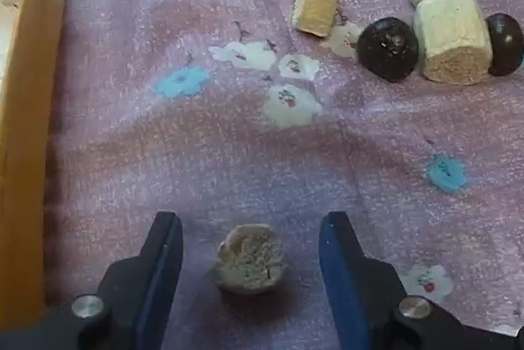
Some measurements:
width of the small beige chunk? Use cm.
2.0cm
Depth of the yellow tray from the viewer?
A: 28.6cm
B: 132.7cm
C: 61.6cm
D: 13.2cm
D: 13.2cm
